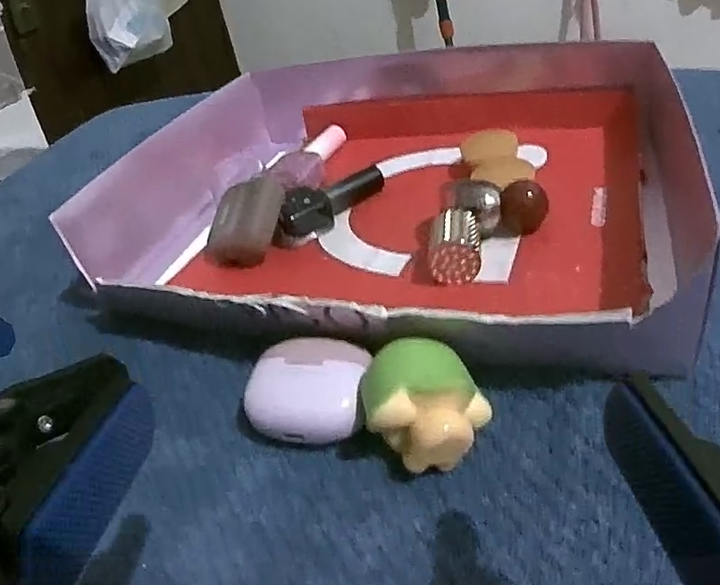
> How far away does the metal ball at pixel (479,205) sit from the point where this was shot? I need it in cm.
About 27.3 centimeters from the camera.
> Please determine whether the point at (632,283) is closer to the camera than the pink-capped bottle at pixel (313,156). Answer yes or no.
Yes
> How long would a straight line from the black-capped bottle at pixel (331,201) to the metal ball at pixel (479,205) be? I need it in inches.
roughly 3.9 inches
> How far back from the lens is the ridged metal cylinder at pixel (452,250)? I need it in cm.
Its depth is about 25.6 centimeters.
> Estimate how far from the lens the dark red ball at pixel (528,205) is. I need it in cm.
26.8 centimeters.
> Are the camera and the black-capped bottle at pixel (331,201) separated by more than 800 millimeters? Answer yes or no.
No
